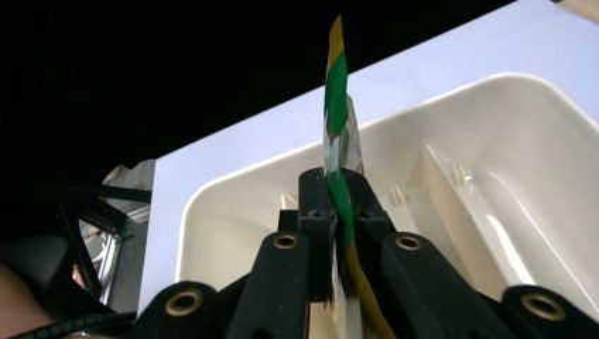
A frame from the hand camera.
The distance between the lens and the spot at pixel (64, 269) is 0.360 m.
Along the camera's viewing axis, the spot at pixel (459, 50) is 0.330 m out.
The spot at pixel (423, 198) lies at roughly 0.244 m from the camera.
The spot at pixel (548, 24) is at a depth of 0.306 m.
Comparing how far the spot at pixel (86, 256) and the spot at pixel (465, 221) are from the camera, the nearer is the spot at pixel (465, 221).
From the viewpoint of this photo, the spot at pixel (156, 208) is 0.362 m away.
